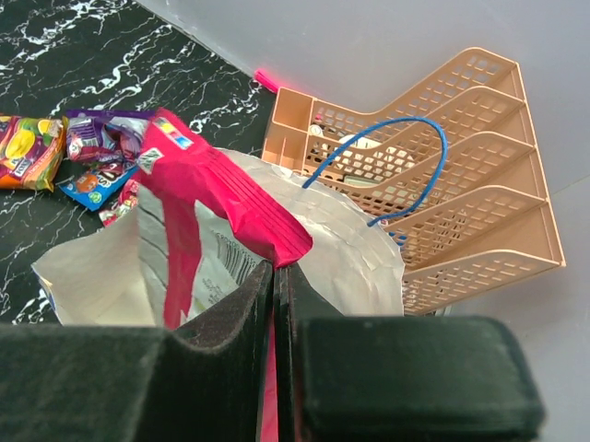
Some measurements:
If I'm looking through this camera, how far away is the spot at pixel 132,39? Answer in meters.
I'd say 0.685 m.
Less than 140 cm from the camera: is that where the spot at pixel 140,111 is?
Yes.
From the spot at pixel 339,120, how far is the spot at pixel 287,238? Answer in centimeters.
~57.7 cm
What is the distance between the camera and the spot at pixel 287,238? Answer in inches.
Close to 5.5 in.
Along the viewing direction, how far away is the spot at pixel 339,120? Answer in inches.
Maybe 26.6 in.
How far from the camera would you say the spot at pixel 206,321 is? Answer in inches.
That's 3.2 in.
